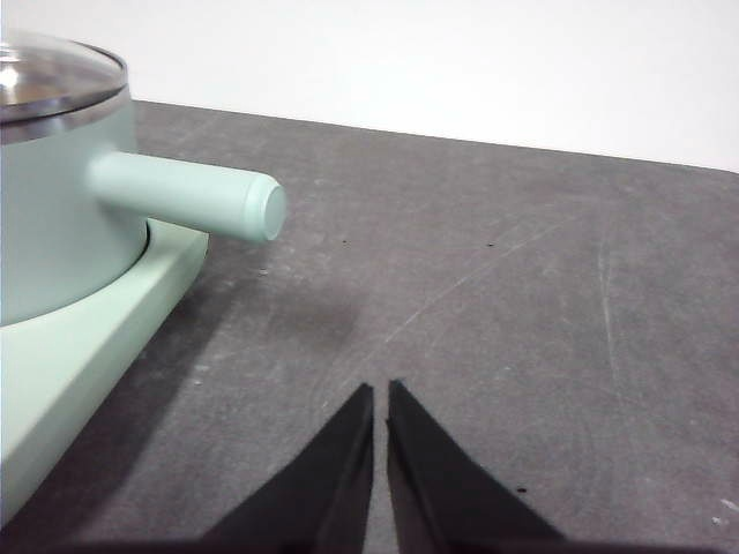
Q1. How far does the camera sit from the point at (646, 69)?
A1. 0.644 m.

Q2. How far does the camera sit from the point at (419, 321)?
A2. 0.355 m.

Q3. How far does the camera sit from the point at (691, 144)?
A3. 0.684 m.

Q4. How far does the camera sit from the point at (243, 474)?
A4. 0.243 m.

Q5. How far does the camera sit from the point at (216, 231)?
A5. 0.235 m.

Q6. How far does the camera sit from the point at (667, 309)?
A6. 0.397 m.

